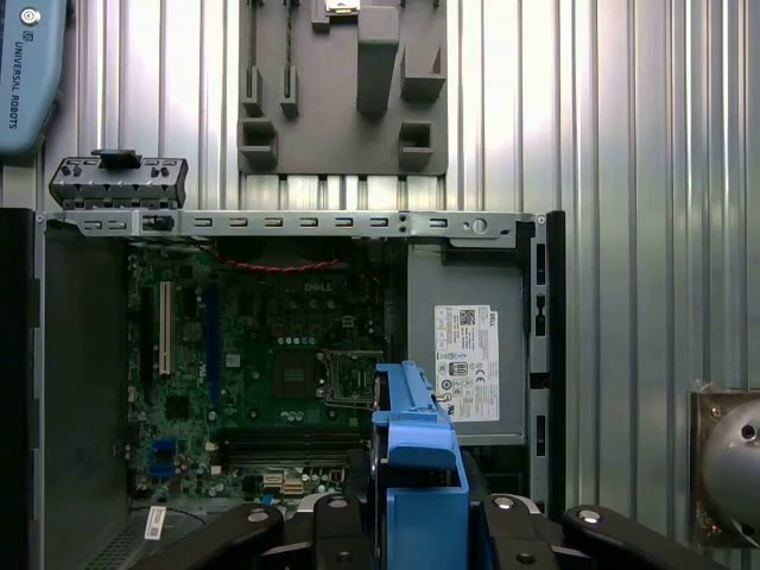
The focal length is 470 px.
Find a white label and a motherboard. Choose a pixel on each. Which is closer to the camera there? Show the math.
White label: pixel (466, 362), depth ≈ 31.2 cm
Motherboard: pixel (285, 358), depth ≈ 44.4 cm
Depths: 31.2 < 44.4
Closer to the camera: white label
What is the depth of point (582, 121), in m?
0.48
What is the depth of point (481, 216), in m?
0.30
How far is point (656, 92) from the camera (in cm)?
48.5
